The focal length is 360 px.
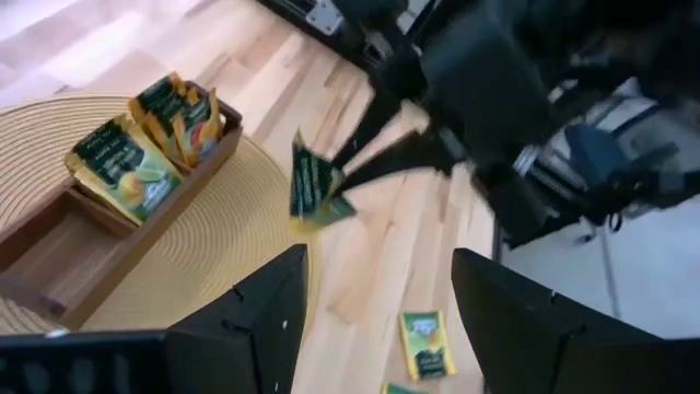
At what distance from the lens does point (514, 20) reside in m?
0.173

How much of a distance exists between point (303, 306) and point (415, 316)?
1.216 feet

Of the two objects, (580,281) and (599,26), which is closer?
(599,26)

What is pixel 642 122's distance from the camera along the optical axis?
2145 mm

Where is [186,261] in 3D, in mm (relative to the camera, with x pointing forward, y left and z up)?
(353, 167, -61)

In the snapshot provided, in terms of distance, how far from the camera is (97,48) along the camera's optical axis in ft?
1.368

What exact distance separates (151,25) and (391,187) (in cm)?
39.4

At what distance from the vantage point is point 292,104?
51.8 cm

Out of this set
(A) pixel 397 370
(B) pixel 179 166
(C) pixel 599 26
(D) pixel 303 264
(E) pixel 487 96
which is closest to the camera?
(D) pixel 303 264

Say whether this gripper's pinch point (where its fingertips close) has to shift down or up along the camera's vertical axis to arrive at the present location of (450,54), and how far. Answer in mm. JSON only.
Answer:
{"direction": "up", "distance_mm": 78}

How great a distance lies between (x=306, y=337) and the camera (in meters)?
0.372

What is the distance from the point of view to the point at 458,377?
432 millimetres

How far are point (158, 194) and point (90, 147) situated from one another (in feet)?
0.218

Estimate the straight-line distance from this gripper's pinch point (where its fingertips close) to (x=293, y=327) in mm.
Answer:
35

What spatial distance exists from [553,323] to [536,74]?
10.2cm

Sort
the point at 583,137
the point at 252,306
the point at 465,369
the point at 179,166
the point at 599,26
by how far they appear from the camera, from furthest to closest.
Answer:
1. the point at 583,137
2. the point at 465,369
3. the point at 179,166
4. the point at 599,26
5. the point at 252,306

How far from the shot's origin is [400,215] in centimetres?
51.3

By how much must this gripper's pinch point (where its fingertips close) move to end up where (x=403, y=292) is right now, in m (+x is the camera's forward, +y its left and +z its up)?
(0.344, -0.054, -0.099)

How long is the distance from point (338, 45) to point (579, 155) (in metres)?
1.934

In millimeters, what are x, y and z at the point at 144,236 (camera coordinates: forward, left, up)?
(309, 183, -32)

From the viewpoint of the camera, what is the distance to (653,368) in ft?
0.145

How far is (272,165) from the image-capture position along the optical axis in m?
0.452

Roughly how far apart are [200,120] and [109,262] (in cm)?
15.2

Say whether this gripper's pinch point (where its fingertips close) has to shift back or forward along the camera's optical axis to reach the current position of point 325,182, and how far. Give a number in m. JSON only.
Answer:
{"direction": "forward", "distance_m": 0.091}

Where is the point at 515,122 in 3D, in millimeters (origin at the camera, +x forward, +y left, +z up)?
(140, -65, 31)

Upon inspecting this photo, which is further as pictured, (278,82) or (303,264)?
(278,82)

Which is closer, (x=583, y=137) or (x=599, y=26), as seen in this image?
(x=599, y=26)
